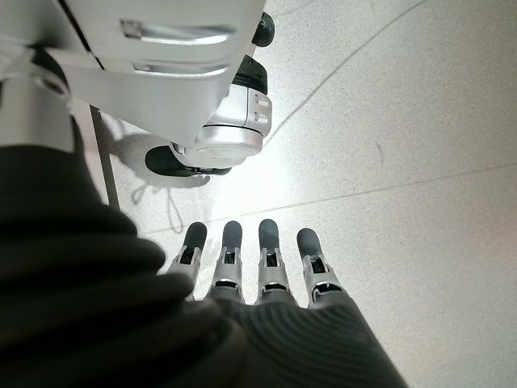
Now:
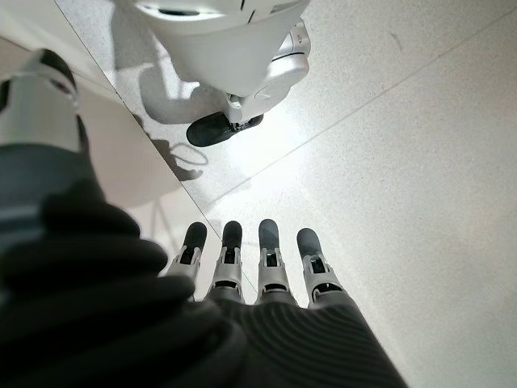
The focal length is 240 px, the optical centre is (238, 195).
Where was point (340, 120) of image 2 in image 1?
[304, 204]
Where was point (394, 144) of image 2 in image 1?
[348, 248]
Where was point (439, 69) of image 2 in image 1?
[412, 194]
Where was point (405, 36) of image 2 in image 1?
[389, 152]
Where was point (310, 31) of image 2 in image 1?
[304, 112]
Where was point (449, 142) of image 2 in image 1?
[401, 267]
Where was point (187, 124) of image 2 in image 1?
[150, 145]
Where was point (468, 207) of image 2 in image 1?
[401, 340]
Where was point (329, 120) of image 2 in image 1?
[294, 200]
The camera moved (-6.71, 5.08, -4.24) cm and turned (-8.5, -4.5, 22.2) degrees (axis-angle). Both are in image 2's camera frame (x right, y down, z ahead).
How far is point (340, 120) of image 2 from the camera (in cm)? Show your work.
Match in image 1: (304, 204)
Lens distortion: small
Without the rotation = (304, 204) rotated by (8.5, 4.5, -22.2) degrees = (317, 139)
Shift in x = 317 - 340 = -23 px
Pixels from centre = 317 - 238 = 79 px
Depth = (focal length * move right - pixels from centre * move ahead) / shift = (240 * (-6.71) - 79 * (-4.24)) / (-23) = (-1610.4 - (-334.96)) / (-23) = -1275.44 / (-23) = 55.5 cm
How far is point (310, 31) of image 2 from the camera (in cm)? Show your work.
Match in image 1: (304, 112)
Lens distortion: small
Without the rotation = (304, 112) rotated by (8.5, 4.5, -22.2) degrees = (283, 43)
Shift in x = 283 - 310 = -27 px
Pixels from centre = 283 - 238 = 45 px
Depth = (focal length * move right - pixels from centre * move ahead) / shift = (240 * (-6.71) - 45 * (-4.24)) / (-27) = (-1610.4 - (-190.8)) / (-27) = -1419.6 / (-27) = 52.6 cm
